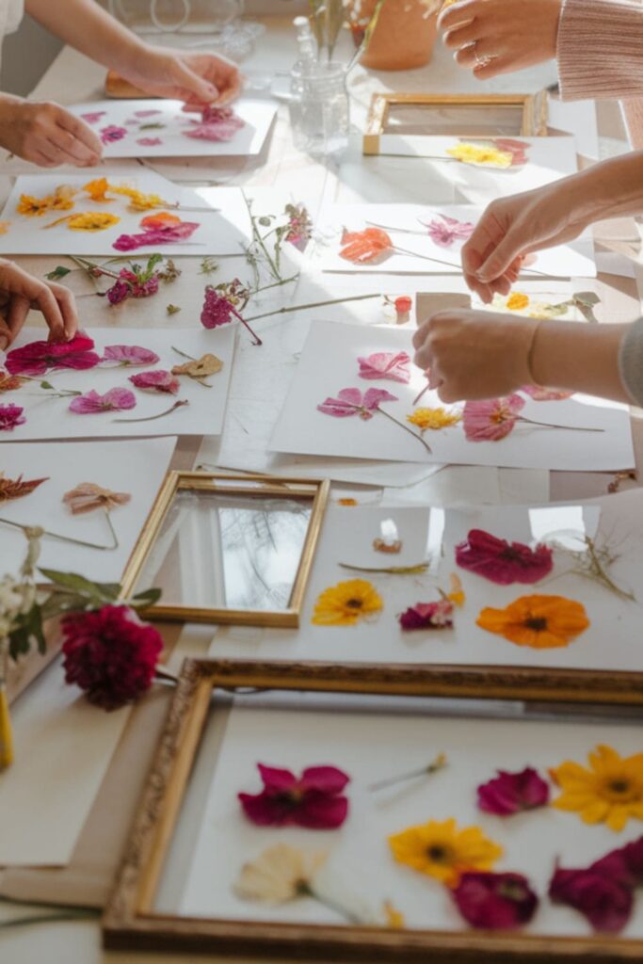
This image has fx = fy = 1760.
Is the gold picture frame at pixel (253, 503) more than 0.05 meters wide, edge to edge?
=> Yes
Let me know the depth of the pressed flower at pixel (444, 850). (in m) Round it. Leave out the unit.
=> 1.0
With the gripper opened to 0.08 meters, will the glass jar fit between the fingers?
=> Yes
